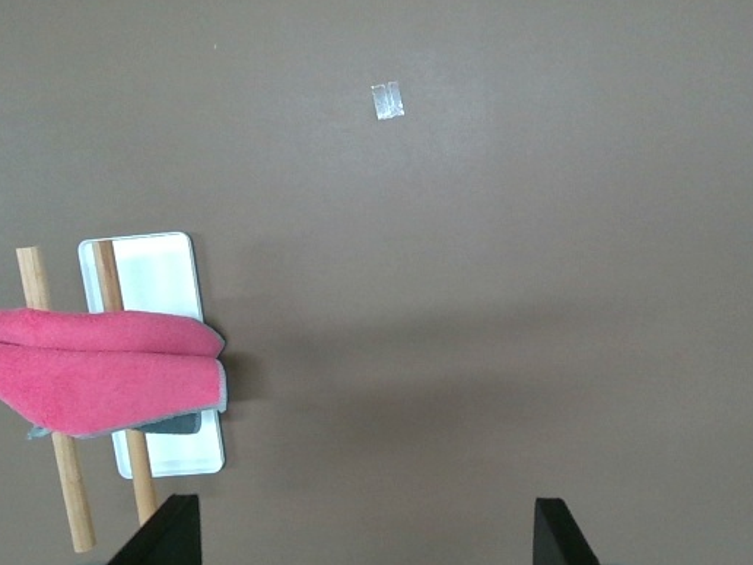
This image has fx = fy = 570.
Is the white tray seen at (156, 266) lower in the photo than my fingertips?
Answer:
no
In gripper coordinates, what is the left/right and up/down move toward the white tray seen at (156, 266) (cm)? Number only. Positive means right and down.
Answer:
-22.5, -5.6
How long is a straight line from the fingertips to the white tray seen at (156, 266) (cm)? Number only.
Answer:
43.9
